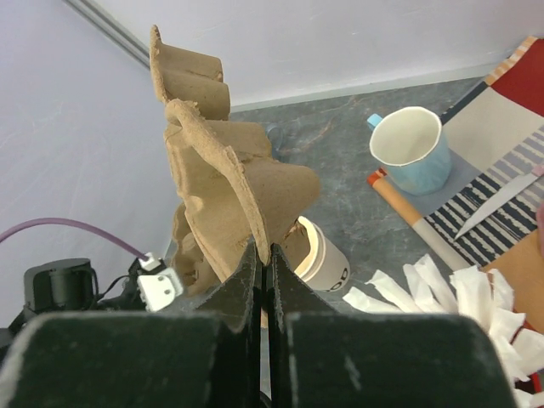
distance from camera to the surface at column 303, row 190 (centimeters)? Round it.
15cm
How far away from the viewer does the surface at column 329, row 212 sit (centimeters)? Round it.
55cm
What's the depth of the surface at column 110, row 199 in this frame (centimeters)? Round it.
74cm
What depth would a depth sensor at the camera report for the surface at column 510, row 392 (centimeters)? Round it.
3cm
